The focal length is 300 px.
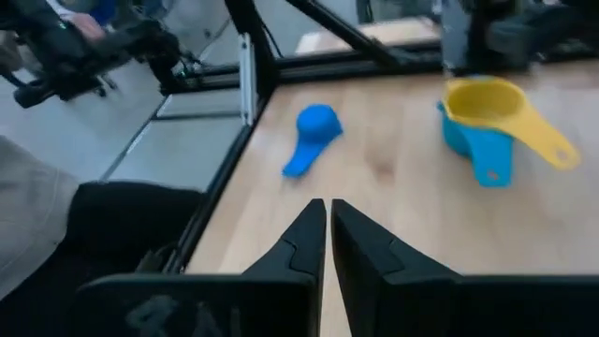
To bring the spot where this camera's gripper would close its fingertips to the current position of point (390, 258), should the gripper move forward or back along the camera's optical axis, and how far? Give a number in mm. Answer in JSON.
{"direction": "back", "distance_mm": 43}

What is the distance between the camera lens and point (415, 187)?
0.35 meters

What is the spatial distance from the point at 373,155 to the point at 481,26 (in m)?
0.23

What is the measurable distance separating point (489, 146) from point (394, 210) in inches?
4.57

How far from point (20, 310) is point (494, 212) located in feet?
2.38

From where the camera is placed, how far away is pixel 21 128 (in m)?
2.40

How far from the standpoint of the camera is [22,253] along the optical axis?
1.692 ft

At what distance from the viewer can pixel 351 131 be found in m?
0.44

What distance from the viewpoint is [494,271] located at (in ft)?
0.89

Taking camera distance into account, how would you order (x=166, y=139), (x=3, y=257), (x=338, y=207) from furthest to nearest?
(x=166, y=139)
(x=3, y=257)
(x=338, y=207)

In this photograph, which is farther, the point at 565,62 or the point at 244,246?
the point at 565,62

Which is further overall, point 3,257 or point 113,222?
point 113,222

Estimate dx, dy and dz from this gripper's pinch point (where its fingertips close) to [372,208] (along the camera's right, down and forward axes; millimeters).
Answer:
(75, 29, 242)

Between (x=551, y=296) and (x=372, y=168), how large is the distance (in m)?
0.36

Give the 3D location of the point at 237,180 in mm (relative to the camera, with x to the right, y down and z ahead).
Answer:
(-92, 19, 449)

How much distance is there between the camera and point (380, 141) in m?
0.41

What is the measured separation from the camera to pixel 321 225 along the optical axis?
86 mm

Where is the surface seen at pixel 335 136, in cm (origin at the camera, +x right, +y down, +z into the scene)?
(5.3, -4.6, 44.4)

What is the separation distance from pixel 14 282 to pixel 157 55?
47.3 centimetres

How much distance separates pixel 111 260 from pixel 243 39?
0.49 metres

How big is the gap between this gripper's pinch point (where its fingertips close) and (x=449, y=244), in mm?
242

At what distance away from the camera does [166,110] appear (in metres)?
2.31

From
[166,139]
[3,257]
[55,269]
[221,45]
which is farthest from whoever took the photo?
[221,45]

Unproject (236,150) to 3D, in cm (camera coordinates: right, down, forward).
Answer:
(-10.2, -2.8, 48.9)

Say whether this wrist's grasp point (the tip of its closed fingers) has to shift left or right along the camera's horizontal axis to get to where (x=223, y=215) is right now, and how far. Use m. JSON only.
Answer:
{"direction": "left", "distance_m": 0.115}

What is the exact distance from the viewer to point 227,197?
430mm

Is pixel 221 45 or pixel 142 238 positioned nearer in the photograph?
pixel 142 238
